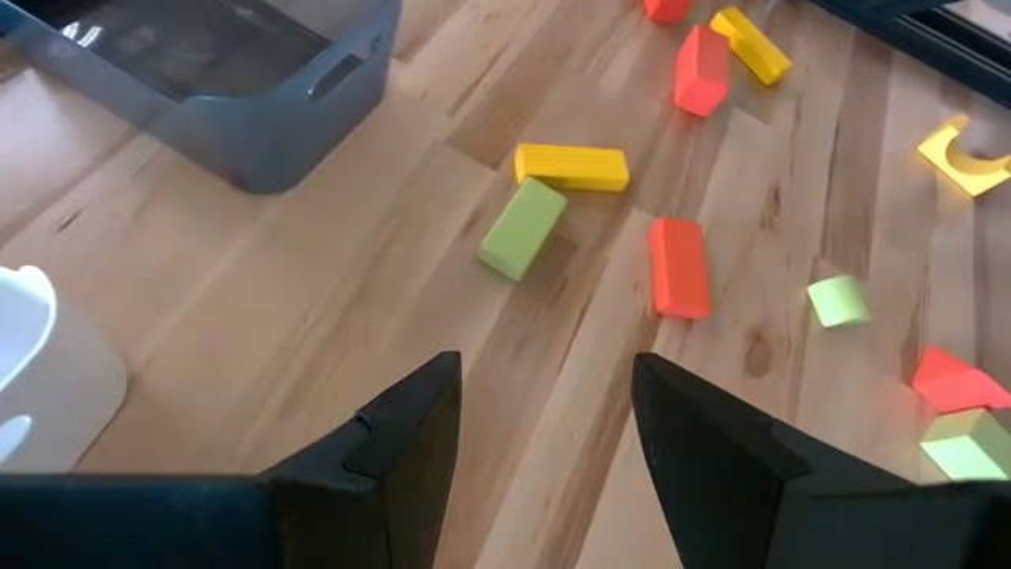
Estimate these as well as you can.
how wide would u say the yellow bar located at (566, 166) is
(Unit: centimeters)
Side to side, the width of the yellow bar located at (566, 166) is about 2.7 centimeters.
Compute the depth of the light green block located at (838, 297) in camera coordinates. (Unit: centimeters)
The light green block located at (838, 297) is at a depth of 32.8 centimeters.
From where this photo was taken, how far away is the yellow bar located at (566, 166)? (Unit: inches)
The estimated depth of the yellow bar located at (566, 166) from the camera is 12.6 inches.
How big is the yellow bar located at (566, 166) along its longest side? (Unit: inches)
Measured along its longest side, the yellow bar located at (566, 166) is about 2.9 inches.
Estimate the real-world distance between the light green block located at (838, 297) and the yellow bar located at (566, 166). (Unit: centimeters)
The direct distance between the light green block located at (838, 297) and the yellow bar located at (566, 166) works out to 19.5 centimeters.
